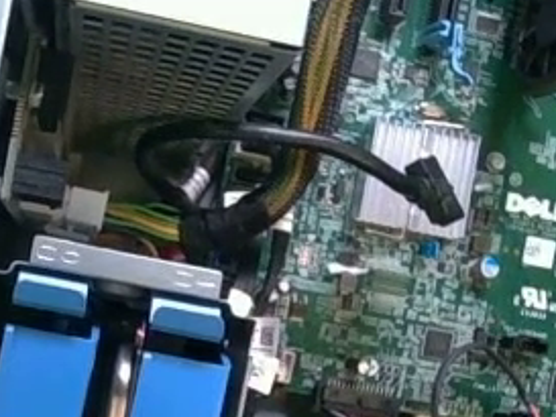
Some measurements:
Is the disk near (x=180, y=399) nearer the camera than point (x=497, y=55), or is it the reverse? the disk near (x=180, y=399)
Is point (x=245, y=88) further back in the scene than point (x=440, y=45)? no
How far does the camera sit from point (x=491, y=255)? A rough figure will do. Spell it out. three hundred fifty-seven millimetres
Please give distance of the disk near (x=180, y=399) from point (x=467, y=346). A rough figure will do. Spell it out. one hundred seventy-six millimetres
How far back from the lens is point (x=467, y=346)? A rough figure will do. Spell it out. three hundred thirty millimetres
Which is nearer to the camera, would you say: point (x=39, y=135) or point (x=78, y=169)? point (x=39, y=135)
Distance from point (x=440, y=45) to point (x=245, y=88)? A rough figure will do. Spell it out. one hundred fifty-three millimetres
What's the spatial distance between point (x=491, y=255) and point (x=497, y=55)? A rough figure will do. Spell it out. eighty-three millimetres
